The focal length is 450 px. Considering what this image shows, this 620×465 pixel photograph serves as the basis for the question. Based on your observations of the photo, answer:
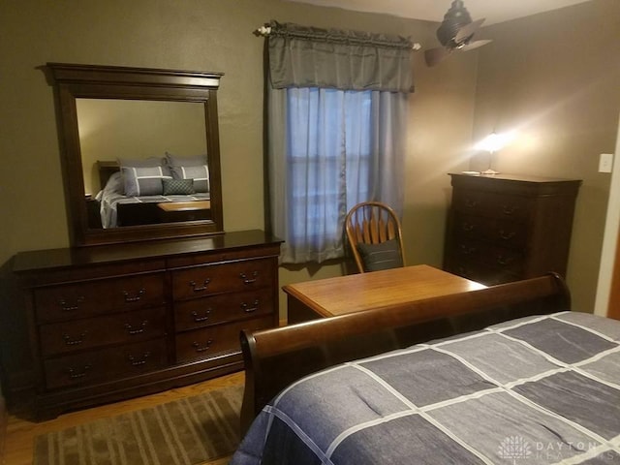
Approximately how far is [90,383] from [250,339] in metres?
1.44

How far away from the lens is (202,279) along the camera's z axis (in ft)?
8.46

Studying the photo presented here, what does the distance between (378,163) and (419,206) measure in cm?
69

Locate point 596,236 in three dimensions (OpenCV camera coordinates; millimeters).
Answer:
(1956, 30, 3043)

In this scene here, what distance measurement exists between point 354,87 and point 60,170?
1991 millimetres

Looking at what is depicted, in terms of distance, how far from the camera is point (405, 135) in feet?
11.5

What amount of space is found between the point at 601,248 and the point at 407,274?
1.53 meters

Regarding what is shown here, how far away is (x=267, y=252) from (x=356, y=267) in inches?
41.8

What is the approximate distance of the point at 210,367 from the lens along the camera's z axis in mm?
2680

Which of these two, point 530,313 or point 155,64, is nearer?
point 530,313

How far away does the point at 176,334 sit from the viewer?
8.41 feet

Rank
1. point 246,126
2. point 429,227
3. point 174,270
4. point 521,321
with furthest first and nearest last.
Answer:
point 429,227 > point 246,126 > point 174,270 > point 521,321

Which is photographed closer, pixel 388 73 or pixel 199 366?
pixel 199 366

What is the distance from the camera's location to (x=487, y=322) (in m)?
1.93

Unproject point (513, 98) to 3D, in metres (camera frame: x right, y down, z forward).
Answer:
(1.61, -1.06, 3.52)

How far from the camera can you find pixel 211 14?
279 centimetres

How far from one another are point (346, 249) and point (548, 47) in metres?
2.07

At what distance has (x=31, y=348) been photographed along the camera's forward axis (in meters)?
2.23

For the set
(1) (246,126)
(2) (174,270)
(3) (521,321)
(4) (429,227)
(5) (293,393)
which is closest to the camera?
(5) (293,393)

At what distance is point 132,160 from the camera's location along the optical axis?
2.72 m

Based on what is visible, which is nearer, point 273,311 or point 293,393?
point 293,393

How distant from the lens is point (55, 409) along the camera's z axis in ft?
7.59

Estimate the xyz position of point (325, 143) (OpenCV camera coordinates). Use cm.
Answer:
(11, -64, 322)
